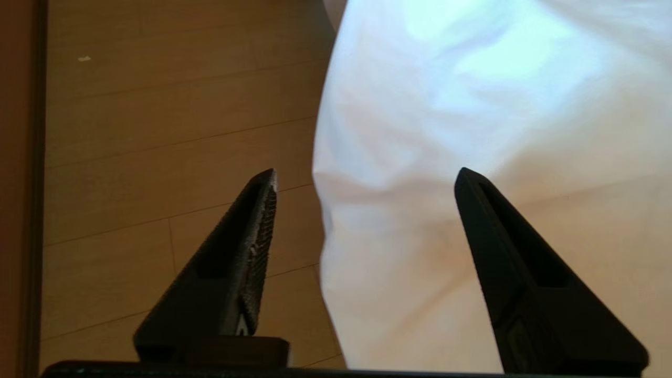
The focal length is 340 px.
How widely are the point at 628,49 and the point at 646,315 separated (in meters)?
0.169

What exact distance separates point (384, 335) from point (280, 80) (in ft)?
2.781

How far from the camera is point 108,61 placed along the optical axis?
882 millimetres

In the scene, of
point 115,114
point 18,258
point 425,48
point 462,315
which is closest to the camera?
point 462,315

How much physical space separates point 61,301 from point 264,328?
16.25 inches

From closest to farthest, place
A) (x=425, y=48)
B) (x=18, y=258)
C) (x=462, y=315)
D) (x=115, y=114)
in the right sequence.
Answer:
(x=462, y=315)
(x=425, y=48)
(x=18, y=258)
(x=115, y=114)

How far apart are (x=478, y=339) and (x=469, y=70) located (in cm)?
17.7

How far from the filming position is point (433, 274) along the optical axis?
0.689 feet

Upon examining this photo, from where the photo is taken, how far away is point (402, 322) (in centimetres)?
20.9

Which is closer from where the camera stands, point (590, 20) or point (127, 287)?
point (590, 20)

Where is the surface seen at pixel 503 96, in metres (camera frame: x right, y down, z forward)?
(0.112, -0.066, 0.228)

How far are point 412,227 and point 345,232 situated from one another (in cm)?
4.4

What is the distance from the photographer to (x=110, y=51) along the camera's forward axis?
35.22 inches

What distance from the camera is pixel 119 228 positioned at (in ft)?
2.443

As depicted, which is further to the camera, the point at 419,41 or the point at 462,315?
the point at 419,41

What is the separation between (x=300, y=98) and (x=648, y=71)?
2.578 feet

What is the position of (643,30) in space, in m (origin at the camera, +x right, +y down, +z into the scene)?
(0.208, -0.111, 0.229)

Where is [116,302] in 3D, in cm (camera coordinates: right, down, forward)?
(-45.3, 22.3, 69.5)

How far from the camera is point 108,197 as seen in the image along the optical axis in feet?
2.503

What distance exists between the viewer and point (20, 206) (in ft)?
2.289

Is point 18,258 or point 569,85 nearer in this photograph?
point 569,85

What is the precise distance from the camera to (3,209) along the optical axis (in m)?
0.658

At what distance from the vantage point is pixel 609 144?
0.209m
